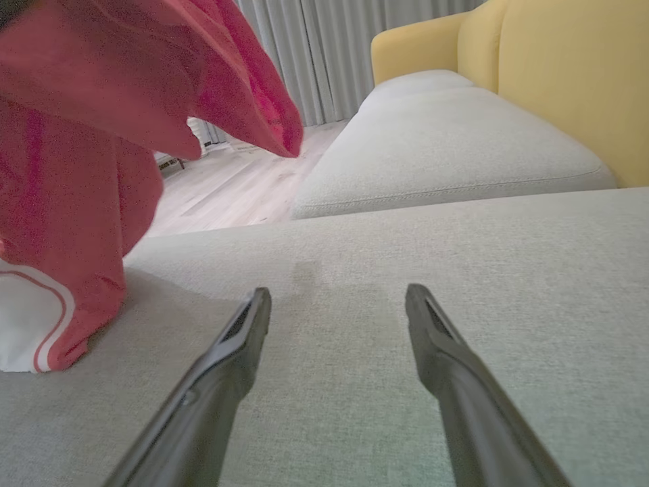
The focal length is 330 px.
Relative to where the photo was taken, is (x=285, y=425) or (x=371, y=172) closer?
(x=285, y=425)

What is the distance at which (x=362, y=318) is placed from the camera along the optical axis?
0.230 meters

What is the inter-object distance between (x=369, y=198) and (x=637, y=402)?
0.470m

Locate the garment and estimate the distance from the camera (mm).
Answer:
[69, 169], 245 mm

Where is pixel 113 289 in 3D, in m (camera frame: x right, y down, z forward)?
(-0.185, 0.040, 0.293)

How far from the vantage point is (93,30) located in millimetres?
193

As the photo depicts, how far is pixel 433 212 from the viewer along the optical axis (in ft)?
1.241

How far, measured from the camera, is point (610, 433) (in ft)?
0.438

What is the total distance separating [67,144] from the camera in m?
0.239

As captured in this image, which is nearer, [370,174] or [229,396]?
[229,396]

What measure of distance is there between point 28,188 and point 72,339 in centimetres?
11.8

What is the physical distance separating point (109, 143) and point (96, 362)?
0.552ft

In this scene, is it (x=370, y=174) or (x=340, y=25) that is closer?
(x=370, y=174)

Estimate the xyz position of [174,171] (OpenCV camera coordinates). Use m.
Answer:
(-1.317, -0.628, 3.025)

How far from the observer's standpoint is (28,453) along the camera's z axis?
19.8 centimetres

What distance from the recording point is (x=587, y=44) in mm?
622

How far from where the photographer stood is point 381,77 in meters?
2.596

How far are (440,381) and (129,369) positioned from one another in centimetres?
24.4
